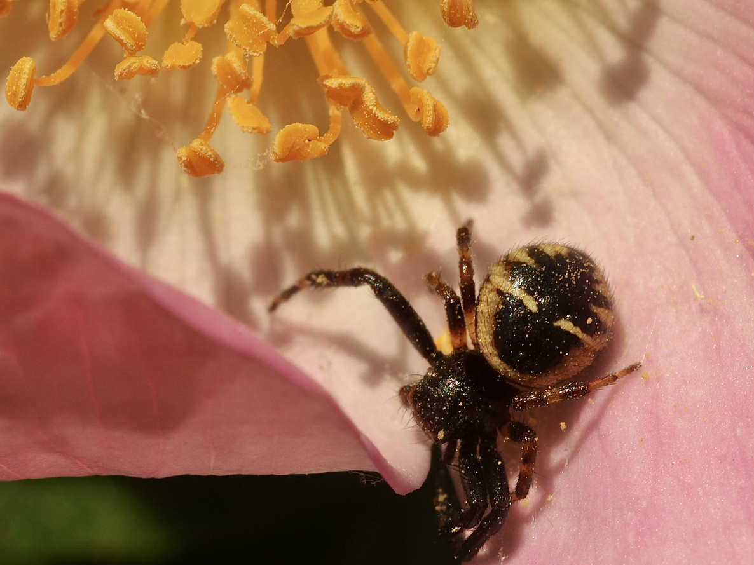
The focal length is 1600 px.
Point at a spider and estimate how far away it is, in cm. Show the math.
Position in the image: (497, 364)
Endpoints: (456, 557), (524, 246)
Size in the image = √((524 − 456)² + (557 − 246)²) = 318 px
True size ≈ 1.2 cm
Distance = focal length × true size ÷ size in the image = 1600 × 1.2 ÷ 318 = 6.0 cm
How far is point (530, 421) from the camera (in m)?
0.061
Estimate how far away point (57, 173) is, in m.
0.060
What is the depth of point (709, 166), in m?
0.058
